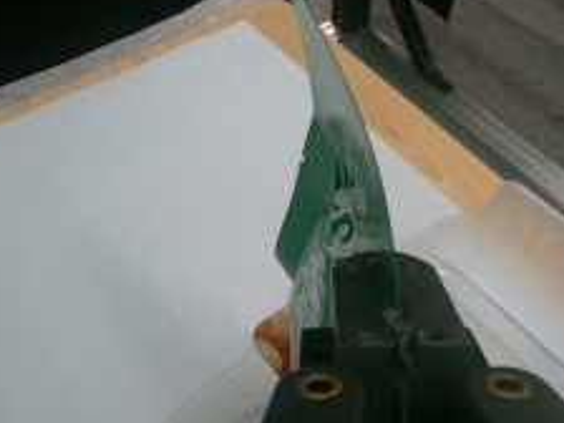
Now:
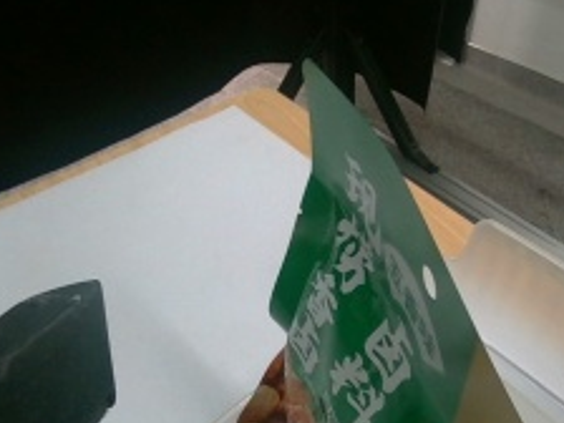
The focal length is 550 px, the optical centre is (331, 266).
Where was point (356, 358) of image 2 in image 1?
moved
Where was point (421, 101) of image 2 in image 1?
[443, 12]
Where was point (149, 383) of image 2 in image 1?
[154, 324]
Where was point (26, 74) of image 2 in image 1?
out of view
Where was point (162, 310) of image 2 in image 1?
[167, 247]
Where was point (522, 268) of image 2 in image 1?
[545, 234]
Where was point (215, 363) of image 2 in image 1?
[220, 306]
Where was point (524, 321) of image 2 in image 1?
[540, 286]
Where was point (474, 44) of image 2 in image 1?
out of view
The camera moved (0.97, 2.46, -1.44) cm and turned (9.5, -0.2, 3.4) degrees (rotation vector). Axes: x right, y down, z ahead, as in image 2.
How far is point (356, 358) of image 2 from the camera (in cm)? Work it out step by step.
Match in image 1: it moved, so can't triangulate
Depth by eye ~ 18.1 cm
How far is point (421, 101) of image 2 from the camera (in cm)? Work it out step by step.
Match in image 1: (443, 12)
Lens distortion: small
Without the rotation = (443, 12) rotated by (-9.5, 0.2, -3.4) degrees = (426, 110)
Parallax in y = 110 - 101 = 9 px, too small to triangulate
Depth by eye ~ 140.9 cm
